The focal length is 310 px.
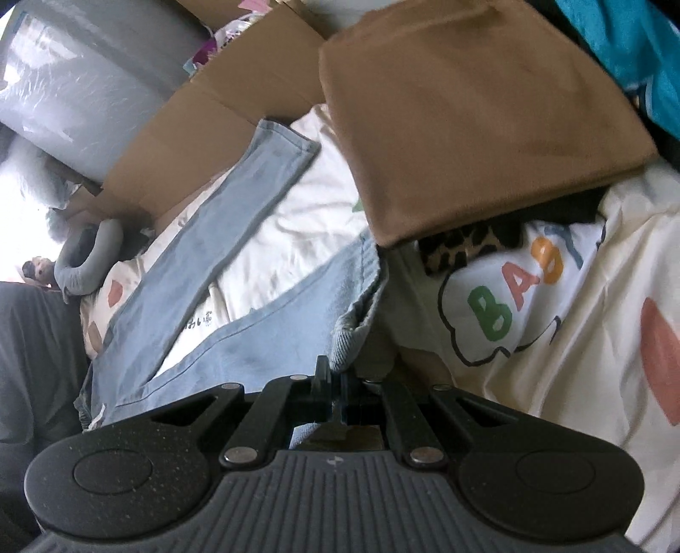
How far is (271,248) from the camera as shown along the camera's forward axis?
1.333ft

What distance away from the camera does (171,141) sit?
0.553 metres

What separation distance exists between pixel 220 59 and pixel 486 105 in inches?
17.22

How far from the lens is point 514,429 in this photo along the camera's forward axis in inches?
2.42

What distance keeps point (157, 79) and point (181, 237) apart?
37.6 centimetres

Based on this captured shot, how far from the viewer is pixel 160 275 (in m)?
0.591

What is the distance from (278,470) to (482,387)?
19.8cm

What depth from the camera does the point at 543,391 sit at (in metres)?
0.183

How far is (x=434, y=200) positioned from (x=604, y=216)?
14.8cm

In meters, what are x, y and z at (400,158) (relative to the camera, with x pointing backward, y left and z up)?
(-0.244, -0.053, 0.109)

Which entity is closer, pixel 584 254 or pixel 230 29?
pixel 584 254

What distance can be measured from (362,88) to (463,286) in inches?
8.06

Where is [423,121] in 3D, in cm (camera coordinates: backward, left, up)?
(-23.1, -7.2, 14.0)

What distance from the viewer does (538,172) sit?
7.37 inches

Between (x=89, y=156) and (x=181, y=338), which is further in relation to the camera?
(x=89, y=156)

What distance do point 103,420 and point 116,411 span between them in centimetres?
8.8

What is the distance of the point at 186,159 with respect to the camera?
1.977ft

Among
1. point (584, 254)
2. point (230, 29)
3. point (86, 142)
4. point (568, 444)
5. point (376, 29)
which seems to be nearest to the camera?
point (568, 444)

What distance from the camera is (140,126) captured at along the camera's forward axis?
0.550 meters

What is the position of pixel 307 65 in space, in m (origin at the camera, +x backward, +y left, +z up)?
(-0.430, 0.049, 0.373)

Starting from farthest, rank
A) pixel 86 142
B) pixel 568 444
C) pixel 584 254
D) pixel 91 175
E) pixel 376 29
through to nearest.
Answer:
pixel 91 175 > pixel 86 142 > pixel 376 29 > pixel 584 254 > pixel 568 444

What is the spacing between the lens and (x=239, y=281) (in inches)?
16.55

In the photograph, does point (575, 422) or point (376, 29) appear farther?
point (376, 29)
